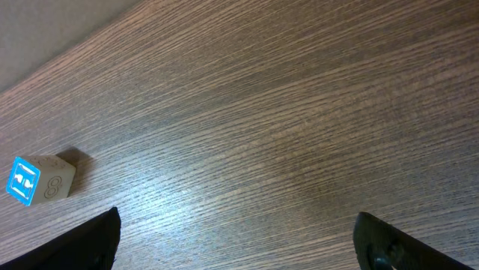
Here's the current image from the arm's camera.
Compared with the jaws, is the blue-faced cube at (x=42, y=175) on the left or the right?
From what I can see, left.
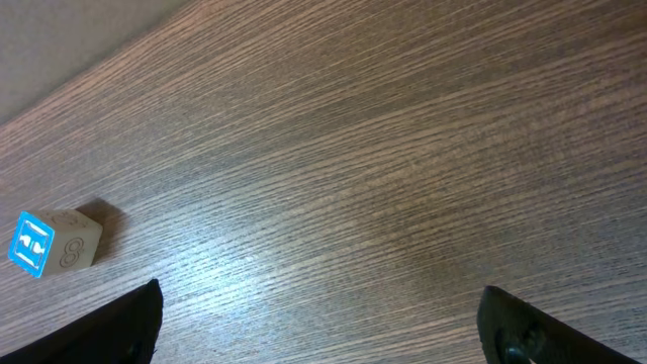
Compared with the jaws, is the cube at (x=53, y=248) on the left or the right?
From what I can see, left.
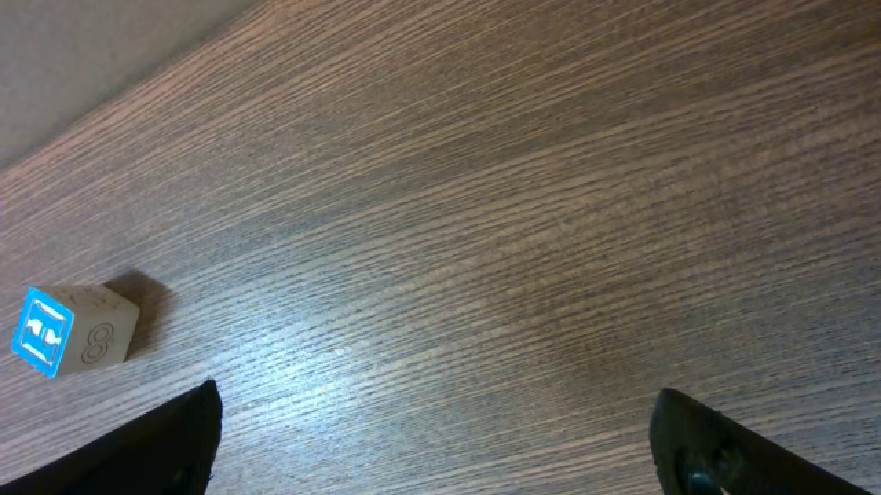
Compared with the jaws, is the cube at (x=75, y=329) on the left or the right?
From what I can see, left.
